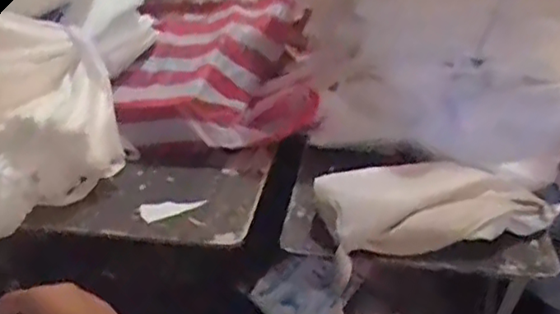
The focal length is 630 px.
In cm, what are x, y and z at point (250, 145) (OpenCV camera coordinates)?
(-5.2, -2.0, 113.3)

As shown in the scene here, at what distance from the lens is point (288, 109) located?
1.191 metres

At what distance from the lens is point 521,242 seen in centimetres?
94.7

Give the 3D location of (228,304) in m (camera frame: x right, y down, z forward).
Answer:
(-0.102, 0.293, 1.261)

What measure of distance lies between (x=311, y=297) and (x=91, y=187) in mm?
457

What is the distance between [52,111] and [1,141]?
0.101 metres

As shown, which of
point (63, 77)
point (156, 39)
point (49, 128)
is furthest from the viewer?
point (156, 39)

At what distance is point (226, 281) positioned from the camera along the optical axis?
4.084 feet

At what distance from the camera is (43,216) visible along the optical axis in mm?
981

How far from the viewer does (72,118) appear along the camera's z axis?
101.8 cm

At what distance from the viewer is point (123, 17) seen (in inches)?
44.84

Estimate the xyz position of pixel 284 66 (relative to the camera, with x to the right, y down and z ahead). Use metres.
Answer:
(0.010, -0.192, 1.351)

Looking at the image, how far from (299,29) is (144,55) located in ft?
1.092

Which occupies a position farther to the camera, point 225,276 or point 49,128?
point 225,276

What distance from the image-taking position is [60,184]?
989mm

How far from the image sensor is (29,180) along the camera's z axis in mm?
973

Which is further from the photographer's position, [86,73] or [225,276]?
[225,276]

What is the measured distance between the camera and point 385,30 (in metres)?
1.118

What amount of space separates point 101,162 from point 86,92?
11.7 centimetres

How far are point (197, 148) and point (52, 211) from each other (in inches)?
10.13

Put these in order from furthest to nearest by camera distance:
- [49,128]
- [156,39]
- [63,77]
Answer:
[156,39] > [63,77] > [49,128]

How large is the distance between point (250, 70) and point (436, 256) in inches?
19.88

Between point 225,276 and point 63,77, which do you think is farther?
point 225,276
